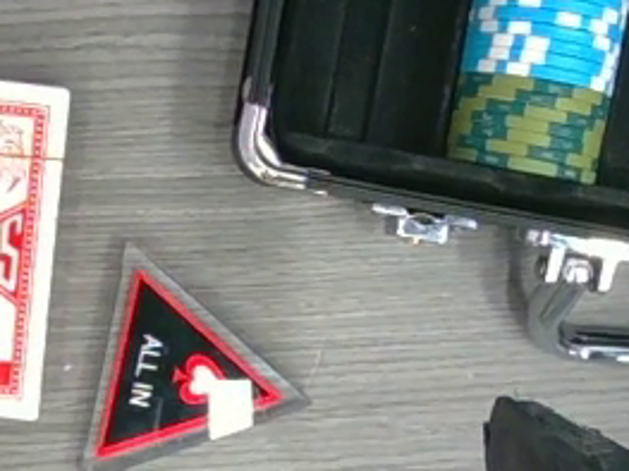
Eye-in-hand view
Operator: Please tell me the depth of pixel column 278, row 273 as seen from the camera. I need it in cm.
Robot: Roughly 30.4 centimeters.
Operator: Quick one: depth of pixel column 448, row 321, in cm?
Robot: Estimated at 31.5 centimeters.
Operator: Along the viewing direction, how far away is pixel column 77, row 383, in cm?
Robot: Its depth is about 29.4 centimeters.
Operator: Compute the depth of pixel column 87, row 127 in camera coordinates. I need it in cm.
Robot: It's 29.1 centimeters away.
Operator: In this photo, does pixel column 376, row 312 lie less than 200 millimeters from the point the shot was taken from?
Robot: nope
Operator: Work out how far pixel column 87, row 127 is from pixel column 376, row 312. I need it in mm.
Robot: Straight line: 100 millimeters.
